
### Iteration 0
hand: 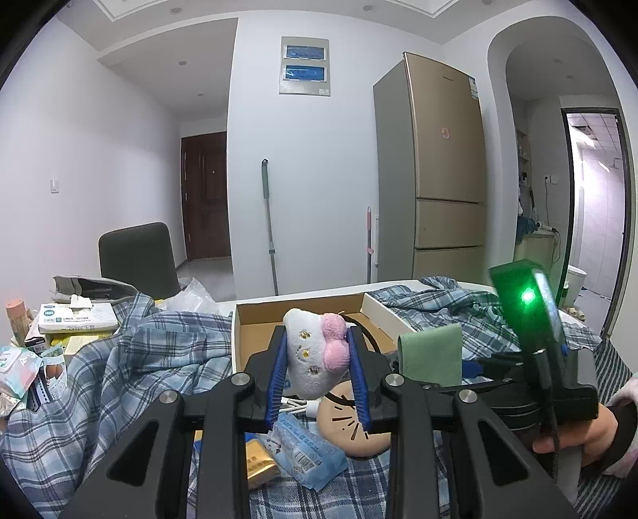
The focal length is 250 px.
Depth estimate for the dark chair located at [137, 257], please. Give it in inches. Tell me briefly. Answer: Approximately 32.1 in.
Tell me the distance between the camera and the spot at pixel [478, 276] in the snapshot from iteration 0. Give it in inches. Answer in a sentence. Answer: That's 50.2 in.

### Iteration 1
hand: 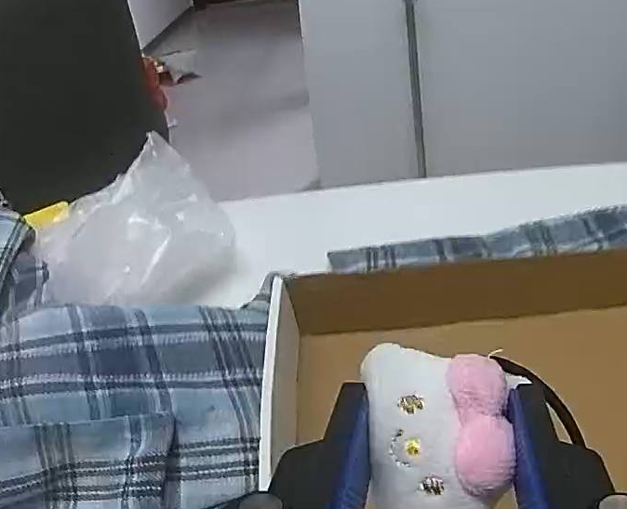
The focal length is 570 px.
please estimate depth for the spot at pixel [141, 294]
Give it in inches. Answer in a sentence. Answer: I'd estimate 11.3 in.
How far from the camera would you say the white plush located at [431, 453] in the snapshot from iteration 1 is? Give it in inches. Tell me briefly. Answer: About 4.1 in from the camera.

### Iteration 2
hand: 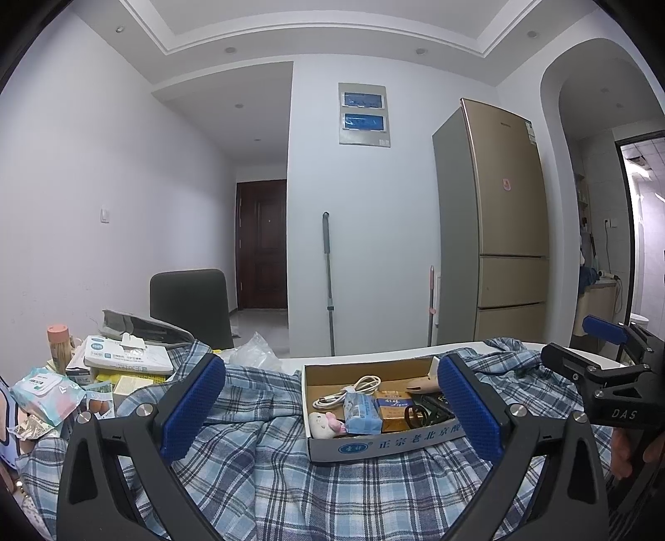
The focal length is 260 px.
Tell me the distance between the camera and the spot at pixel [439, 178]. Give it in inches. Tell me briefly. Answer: Estimated at 56.2 in.
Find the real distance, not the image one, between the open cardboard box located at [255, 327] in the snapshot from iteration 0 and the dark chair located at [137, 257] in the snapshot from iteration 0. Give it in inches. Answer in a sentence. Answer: I'd say 30.8 in.
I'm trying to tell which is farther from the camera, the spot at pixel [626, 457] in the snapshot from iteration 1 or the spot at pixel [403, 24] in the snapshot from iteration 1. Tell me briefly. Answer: the spot at pixel [403, 24] in the snapshot from iteration 1
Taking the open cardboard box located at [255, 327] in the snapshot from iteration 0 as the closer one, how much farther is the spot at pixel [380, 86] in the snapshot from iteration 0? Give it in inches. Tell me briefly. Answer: 31.7 in behind.
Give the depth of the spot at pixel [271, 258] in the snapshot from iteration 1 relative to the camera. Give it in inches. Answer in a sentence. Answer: It's roughly 14.1 in from the lens.
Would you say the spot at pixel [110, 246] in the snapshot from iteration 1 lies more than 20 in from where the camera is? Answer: No.
